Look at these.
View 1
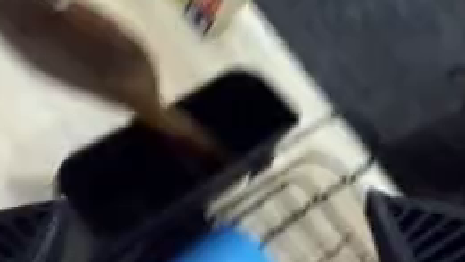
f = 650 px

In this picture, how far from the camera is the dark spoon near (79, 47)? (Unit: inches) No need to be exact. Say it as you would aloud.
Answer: Eleven inches
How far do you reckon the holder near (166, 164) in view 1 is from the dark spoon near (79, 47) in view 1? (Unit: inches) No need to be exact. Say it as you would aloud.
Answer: Five inches
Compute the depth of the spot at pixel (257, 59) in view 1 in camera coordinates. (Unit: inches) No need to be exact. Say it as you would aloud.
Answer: Twenty-three inches
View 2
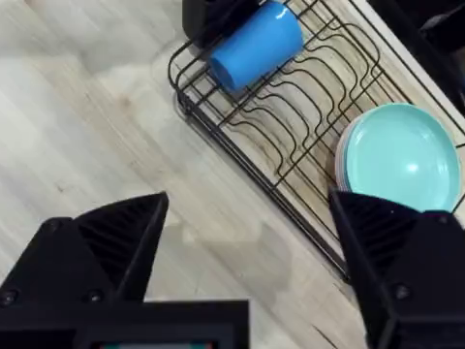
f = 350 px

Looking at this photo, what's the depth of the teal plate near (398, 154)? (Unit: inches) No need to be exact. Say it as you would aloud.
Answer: Nineteen inches
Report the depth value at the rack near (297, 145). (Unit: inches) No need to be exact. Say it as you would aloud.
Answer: Nineteen inches
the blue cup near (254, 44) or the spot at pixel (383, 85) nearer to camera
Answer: The blue cup near (254, 44)
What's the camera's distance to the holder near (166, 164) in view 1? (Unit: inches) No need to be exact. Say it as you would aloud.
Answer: Fifteen inches
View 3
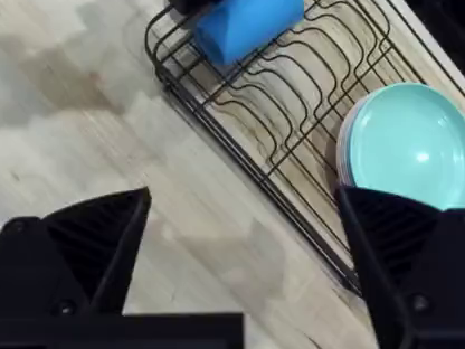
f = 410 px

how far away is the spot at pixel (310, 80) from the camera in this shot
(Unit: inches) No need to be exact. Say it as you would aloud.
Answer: Twenty inches
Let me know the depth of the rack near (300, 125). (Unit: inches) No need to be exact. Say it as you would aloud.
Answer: Twenty inches
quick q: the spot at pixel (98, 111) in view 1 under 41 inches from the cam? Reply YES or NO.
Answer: YES
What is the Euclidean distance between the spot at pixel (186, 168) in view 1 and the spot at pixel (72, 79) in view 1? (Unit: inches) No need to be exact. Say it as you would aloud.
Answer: Four inches
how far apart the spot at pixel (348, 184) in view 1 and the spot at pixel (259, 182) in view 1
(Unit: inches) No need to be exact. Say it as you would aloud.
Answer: Three inches
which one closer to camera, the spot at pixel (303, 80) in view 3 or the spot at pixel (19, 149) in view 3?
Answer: The spot at pixel (19, 149) in view 3
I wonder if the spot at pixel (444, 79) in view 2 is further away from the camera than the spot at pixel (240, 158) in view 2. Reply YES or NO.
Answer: YES
